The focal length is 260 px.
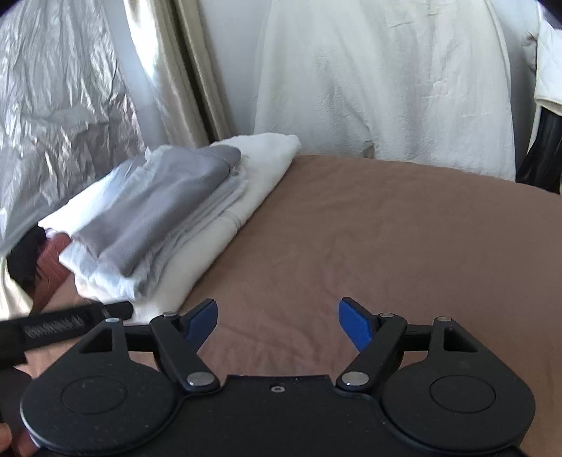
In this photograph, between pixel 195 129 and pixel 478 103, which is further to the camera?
pixel 195 129

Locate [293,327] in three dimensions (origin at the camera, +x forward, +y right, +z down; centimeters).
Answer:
(29.0, 1.8, 9.7)

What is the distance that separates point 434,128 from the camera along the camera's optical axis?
597 millimetres

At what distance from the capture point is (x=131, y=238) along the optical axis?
0.936ft

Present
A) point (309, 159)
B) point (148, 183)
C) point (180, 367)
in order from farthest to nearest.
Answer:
point (309, 159) → point (148, 183) → point (180, 367)

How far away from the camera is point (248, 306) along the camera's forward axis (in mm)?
321

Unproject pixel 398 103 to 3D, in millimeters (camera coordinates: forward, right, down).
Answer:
(577, 323, -369)

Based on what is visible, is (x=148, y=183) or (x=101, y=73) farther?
(x=101, y=73)

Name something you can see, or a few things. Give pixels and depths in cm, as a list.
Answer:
- beige curtain (168, 70): 77.1 cm

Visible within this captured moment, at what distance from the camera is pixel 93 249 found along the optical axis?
283 mm

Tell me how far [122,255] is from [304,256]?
9.34 inches

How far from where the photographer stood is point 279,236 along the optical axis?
0.404 metres

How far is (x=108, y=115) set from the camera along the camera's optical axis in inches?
28.59

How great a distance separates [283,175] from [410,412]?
52.2cm

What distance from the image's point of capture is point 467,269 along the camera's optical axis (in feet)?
0.959

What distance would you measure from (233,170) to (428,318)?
369 millimetres

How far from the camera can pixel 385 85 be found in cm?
55.5

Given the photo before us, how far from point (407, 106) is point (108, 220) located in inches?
28.86
